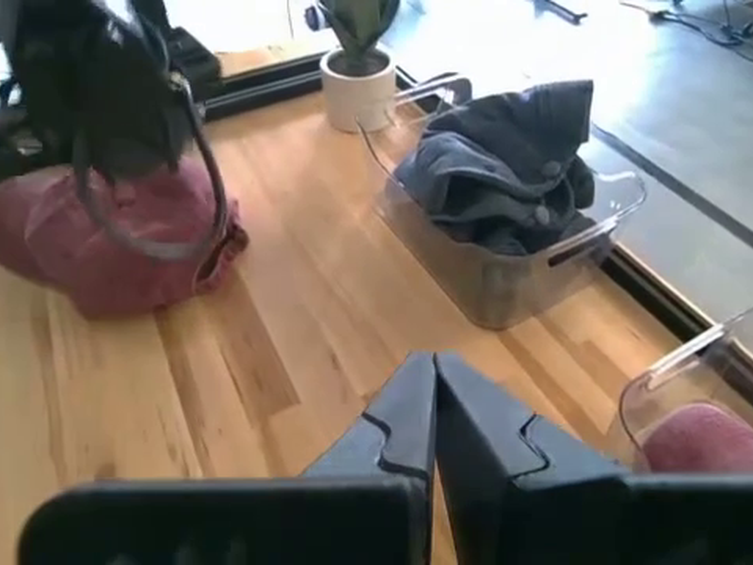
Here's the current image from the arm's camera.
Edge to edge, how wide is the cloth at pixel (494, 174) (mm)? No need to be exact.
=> 173 mm.
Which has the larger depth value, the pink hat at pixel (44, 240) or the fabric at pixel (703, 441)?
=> The pink hat.
